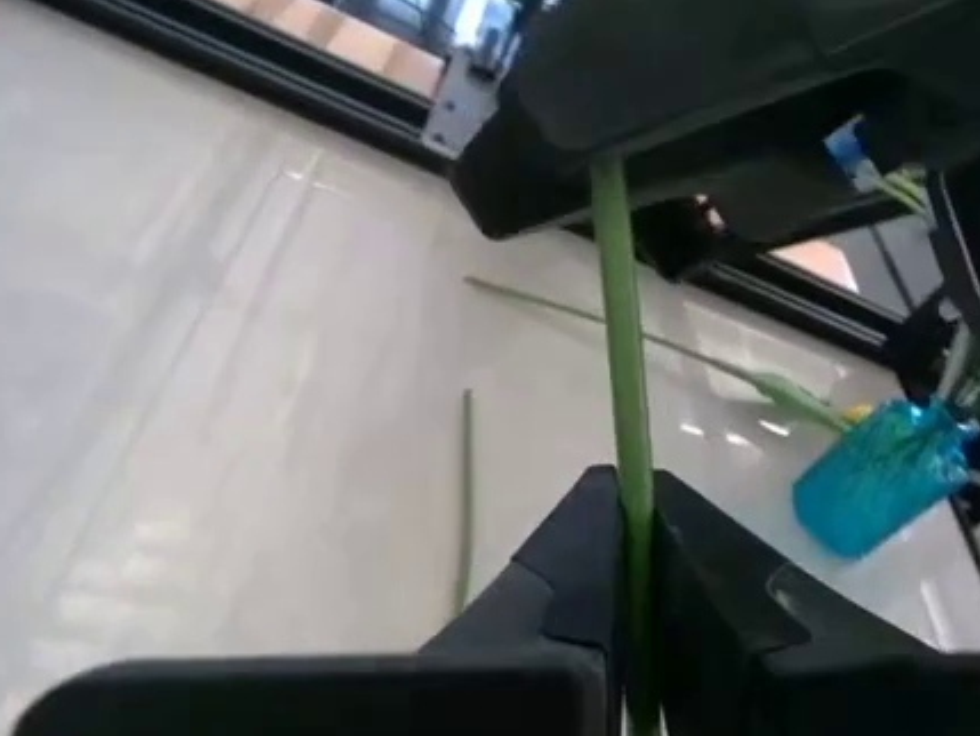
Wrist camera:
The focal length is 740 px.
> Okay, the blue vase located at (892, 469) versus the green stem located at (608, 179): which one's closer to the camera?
Going with the green stem.
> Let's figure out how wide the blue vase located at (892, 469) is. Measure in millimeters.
58 millimeters
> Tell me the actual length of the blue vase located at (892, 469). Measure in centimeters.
About 10.7 centimeters.
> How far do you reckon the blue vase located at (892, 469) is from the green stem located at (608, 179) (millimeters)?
Close to 369 millimeters.
